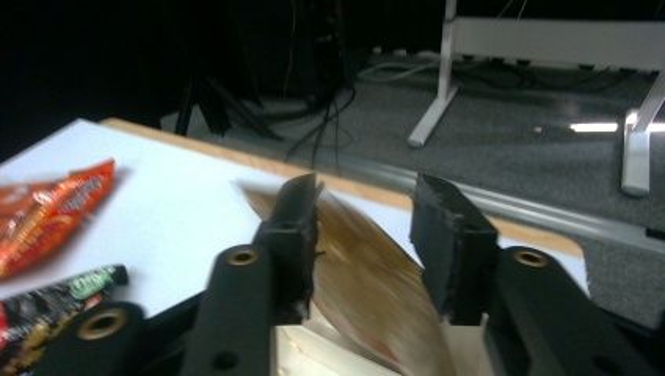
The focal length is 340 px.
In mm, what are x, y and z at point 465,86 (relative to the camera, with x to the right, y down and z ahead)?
(680, -514, 1734)

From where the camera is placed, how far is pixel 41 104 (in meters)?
1.135

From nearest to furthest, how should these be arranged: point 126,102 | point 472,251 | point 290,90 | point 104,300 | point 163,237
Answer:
point 472,251 < point 104,300 < point 163,237 < point 126,102 < point 290,90

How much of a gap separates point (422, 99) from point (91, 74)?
4.643ft

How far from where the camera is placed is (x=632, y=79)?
1585 millimetres

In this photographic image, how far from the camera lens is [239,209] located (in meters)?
0.404

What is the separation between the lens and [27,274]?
374 millimetres

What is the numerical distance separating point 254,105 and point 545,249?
151.6 centimetres

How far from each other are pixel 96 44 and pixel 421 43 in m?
1.602

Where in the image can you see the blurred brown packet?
[369,274]

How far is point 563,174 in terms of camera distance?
1.220m

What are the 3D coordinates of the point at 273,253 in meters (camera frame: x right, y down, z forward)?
(-0.012, 0.014, 0.073)

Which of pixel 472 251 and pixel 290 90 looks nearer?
pixel 472 251

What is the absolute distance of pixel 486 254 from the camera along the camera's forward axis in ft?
0.236

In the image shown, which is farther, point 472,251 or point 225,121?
point 225,121

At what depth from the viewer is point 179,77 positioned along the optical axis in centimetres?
157.2

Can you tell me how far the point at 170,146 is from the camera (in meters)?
0.526
